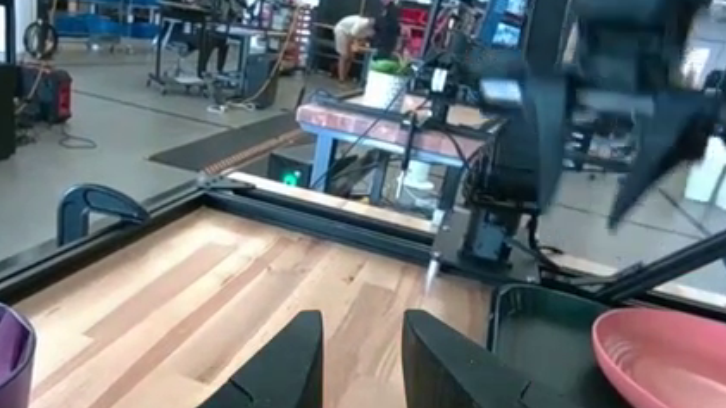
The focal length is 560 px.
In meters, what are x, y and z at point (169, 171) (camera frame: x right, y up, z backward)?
(-1.279, 0.216, -3.615)

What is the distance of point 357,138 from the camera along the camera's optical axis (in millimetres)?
1804

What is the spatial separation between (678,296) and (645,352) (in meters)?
0.17

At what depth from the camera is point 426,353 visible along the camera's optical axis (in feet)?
0.28

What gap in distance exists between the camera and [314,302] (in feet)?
1.79

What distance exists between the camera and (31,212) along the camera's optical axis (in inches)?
103.05

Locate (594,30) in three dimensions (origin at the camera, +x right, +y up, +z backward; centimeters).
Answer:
(13.3, 10.0, -34.2)

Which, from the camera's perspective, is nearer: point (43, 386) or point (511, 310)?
point (43, 386)

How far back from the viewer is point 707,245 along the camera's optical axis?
2.033 feet

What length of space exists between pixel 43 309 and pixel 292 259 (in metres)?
0.27

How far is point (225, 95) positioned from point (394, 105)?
3753 millimetres

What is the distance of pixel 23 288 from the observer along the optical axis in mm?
446

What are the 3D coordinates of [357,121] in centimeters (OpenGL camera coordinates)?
(-2.1, 25.9, -179.5)

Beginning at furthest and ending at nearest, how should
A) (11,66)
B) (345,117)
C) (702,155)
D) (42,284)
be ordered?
1. (11,66)
2. (345,117)
3. (42,284)
4. (702,155)

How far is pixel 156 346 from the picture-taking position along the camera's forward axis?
42.0 centimetres

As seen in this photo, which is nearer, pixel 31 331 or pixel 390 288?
pixel 31 331

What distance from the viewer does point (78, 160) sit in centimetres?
346.0

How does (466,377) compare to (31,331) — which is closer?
(466,377)

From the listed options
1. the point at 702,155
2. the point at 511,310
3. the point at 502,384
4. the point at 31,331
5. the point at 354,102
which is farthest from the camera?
the point at 354,102

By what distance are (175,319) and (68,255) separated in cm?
13.3

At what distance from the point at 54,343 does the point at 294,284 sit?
23.8cm

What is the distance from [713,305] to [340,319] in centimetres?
47.7

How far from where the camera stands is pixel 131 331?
43.4 cm
